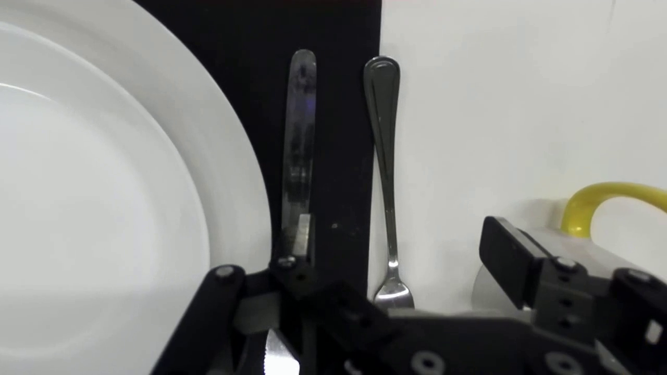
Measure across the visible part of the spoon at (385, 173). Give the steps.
True span ≈ 14.3 cm
Edges: (378, 56), (394, 308)
Apparent span = √((394 − 378)² + (308 − 56)²) = 253 px
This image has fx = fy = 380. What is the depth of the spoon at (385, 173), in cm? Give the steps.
Distance from the camera = focal length × true span ÷ apparent span = 380 × 14.3 ÷ 253 = 21.5 cm
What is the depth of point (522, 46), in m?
0.197
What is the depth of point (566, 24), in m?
0.196
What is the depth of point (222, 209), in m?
0.177
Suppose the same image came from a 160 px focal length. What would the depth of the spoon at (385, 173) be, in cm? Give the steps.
Distance from the camera = focal length × true span ÷ apparent span = 160 × 14.3 ÷ 253 = 9.0 cm
